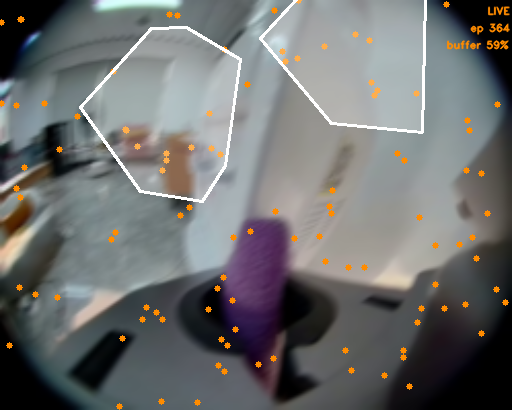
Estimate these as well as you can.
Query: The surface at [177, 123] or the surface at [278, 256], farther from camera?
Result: The surface at [177, 123].
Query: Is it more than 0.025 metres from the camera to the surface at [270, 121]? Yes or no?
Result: Yes.
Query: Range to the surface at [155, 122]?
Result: 1.89 metres.
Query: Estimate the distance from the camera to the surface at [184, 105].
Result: 1.98 metres.
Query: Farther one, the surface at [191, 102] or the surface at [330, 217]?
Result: The surface at [191, 102].
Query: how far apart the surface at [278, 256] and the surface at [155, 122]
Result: 3.41 metres.
